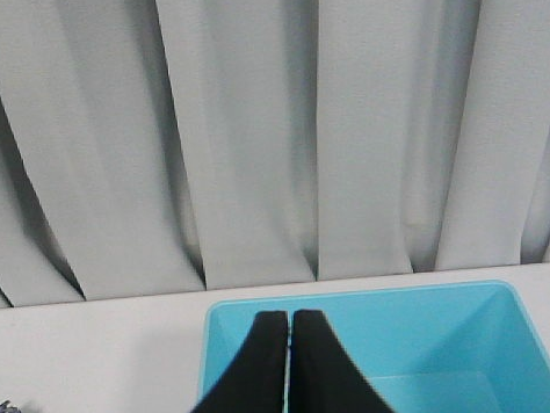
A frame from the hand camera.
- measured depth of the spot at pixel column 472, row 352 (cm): 47.5
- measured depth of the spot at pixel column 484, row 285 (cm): 43.6
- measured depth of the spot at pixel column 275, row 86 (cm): 45.5
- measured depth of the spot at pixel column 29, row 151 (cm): 46.8
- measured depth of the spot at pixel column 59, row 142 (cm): 45.8
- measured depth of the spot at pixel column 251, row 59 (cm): 43.4
